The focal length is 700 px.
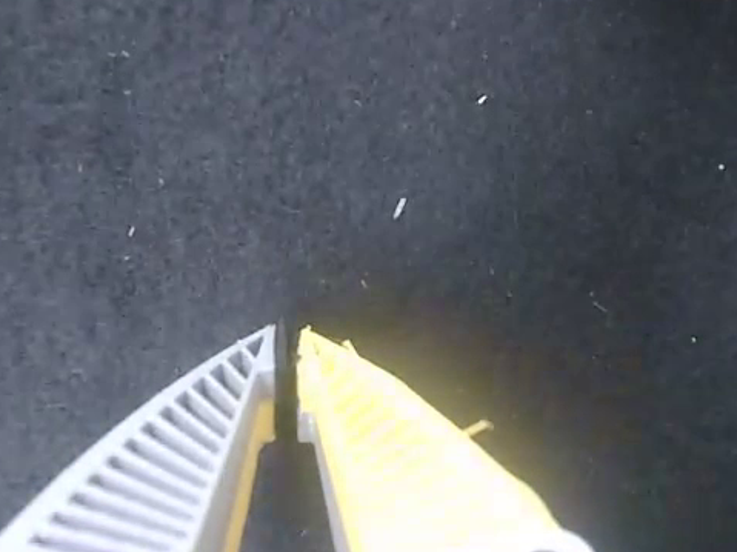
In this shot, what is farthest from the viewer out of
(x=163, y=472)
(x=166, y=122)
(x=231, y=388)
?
(x=166, y=122)

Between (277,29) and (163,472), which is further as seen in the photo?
(277,29)

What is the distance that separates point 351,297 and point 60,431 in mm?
58

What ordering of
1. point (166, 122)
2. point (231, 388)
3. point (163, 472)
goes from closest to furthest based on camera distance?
point (163, 472)
point (231, 388)
point (166, 122)

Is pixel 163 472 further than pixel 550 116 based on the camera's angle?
No

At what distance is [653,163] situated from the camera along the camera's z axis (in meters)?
0.136

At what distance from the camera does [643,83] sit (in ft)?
0.446

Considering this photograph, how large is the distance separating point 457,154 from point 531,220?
0.062 feet

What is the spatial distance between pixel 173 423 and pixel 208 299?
0.034 metres

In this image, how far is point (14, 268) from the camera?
0.131 metres

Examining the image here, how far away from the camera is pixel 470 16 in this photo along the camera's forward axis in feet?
0.442

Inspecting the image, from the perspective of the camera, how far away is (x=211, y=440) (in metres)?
0.097

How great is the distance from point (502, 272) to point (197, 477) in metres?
0.069

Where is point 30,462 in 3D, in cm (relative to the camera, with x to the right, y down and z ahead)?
(-6.2, 3.4, 12.8)

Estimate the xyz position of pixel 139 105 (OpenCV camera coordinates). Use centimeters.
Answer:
(-4.4, -3.3, 13.1)

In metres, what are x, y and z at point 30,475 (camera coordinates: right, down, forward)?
(-0.062, 0.037, 0.130)

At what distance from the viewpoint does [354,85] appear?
0.133 metres

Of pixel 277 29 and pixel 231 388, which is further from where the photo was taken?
pixel 277 29

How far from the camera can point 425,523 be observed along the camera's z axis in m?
0.084

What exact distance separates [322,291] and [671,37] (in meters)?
0.084

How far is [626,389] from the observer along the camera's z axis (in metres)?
0.134

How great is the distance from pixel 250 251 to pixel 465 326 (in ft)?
0.141

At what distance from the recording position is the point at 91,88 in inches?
5.19
